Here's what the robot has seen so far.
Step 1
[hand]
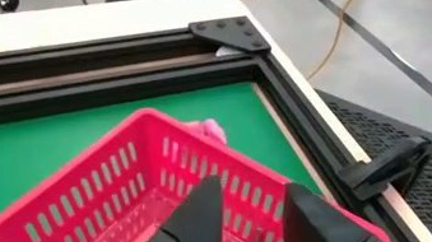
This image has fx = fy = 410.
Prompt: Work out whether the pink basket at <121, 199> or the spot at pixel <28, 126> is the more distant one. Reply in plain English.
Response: The spot at pixel <28, 126> is the farther one.

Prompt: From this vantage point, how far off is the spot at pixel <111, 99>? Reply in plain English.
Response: Roughly 12.6 inches.

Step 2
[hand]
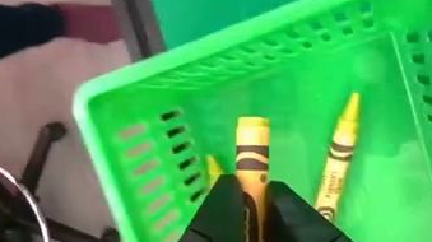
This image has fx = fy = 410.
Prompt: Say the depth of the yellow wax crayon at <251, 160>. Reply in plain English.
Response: Around 4.1 inches.

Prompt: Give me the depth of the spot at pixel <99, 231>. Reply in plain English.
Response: 41.7 inches.

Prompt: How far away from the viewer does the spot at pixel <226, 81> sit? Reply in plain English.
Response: 6.5 inches from the camera.

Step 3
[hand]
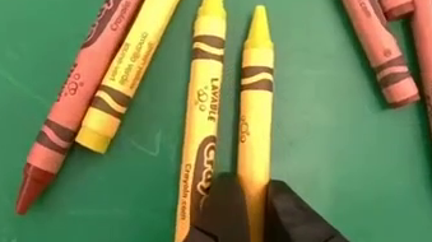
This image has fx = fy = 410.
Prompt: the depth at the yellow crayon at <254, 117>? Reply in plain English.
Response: 4.3 inches from the camera.

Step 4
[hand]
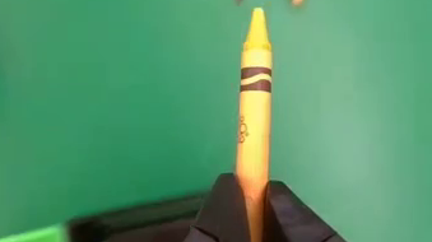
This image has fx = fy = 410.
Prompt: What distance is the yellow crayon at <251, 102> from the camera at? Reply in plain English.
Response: Somewhere near 4.3 inches.

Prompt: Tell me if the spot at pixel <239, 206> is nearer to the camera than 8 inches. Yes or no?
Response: Yes

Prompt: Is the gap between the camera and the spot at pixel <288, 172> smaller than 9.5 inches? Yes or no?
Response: No

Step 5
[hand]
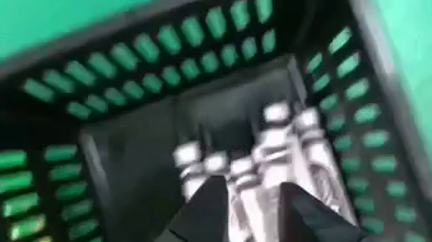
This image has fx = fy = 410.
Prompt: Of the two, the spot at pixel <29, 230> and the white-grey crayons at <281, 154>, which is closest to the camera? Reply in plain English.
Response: The spot at pixel <29, 230> is nearer the lens.

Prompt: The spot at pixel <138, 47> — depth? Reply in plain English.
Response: 4.5 inches, roughly.

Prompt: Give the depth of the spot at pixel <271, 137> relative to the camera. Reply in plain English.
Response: Its depth is about 5.5 inches.

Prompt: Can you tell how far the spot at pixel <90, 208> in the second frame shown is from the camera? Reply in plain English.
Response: It's roughly 41.8 inches from the lens.

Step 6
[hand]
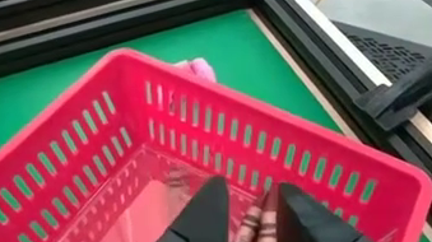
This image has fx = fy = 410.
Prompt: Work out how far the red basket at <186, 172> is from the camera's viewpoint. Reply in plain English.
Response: Maybe 8.6 inches.

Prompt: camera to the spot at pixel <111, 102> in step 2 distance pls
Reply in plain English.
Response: Close to 5.3 inches.

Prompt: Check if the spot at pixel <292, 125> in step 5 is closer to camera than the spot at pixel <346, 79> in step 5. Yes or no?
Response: No

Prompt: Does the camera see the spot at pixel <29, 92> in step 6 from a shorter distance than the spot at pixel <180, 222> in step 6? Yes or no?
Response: No

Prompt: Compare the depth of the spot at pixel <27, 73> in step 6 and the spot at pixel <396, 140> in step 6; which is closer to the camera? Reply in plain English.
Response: Looks like the spot at pixel <396, 140> in step 6.

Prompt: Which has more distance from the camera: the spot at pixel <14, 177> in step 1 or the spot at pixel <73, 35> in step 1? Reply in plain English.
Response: The spot at pixel <73, 35> in step 1 is the more distant one.

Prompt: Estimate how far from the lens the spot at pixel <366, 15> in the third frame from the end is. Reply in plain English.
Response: It's roughly 14.3 inches from the lens.

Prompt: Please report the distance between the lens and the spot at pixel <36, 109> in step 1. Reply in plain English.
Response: It's about 12.1 inches away.

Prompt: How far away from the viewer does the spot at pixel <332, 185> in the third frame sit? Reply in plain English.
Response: About 4.6 inches from the camera.

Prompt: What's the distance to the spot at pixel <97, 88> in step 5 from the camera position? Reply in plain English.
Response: The spot at pixel <97, 88> in step 5 sits about 5.1 inches away.

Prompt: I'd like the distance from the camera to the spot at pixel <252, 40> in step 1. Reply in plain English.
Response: 13.9 inches or so.

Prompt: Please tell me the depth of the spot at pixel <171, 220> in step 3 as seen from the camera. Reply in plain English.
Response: Close to 4.4 inches.

